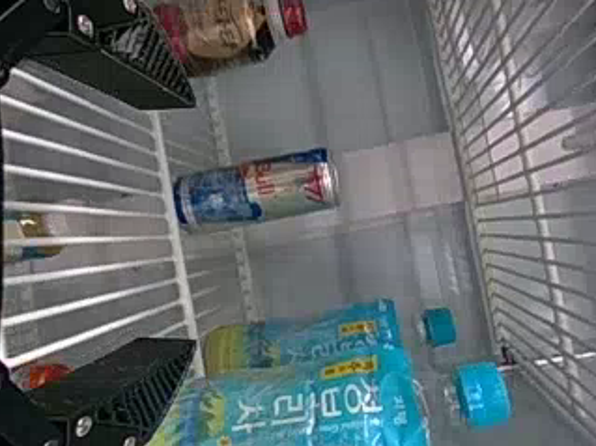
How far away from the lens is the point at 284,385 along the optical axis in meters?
0.211

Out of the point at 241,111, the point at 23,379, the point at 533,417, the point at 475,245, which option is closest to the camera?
the point at 533,417

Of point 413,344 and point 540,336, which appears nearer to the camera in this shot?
point 540,336

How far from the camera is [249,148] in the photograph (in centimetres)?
51.7

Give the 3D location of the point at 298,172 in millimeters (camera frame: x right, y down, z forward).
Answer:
(1, -40, 321)

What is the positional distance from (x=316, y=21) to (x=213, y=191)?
29.4 cm

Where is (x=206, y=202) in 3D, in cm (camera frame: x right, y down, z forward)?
(-7.2, -1.7, 33.4)

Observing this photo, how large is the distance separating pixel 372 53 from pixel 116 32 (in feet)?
1.367

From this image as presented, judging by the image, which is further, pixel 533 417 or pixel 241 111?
pixel 241 111

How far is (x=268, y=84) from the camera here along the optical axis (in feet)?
1.688

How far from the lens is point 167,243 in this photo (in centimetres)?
33.7

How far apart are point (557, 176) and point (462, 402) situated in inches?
13.61

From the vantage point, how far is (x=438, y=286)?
0.476 metres

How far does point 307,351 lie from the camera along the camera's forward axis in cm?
31.6

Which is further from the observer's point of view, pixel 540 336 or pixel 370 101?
pixel 370 101

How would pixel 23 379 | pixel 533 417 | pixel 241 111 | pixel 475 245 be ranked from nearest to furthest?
pixel 533 417 → pixel 23 379 → pixel 475 245 → pixel 241 111

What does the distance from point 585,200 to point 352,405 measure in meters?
0.413

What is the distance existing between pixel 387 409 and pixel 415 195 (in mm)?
316

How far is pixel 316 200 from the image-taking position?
0.327 metres

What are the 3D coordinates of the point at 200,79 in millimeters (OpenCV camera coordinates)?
(-114, -171, 496)

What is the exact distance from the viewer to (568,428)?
28.8 cm

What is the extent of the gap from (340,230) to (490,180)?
7.20 inches

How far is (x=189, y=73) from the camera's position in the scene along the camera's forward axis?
38.2cm
